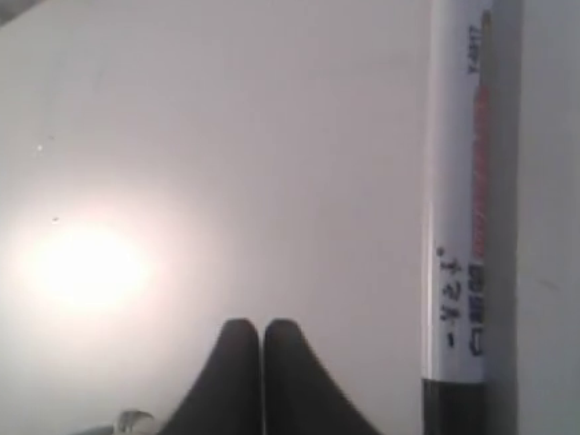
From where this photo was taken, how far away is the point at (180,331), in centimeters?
~24.5 cm
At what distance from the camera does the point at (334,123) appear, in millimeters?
~204 mm
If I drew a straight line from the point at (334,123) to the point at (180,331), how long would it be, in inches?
~3.9 in
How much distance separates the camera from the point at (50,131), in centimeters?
~36.9 cm
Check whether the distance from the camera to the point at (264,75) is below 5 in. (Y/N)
N
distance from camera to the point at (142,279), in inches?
~10.7 in
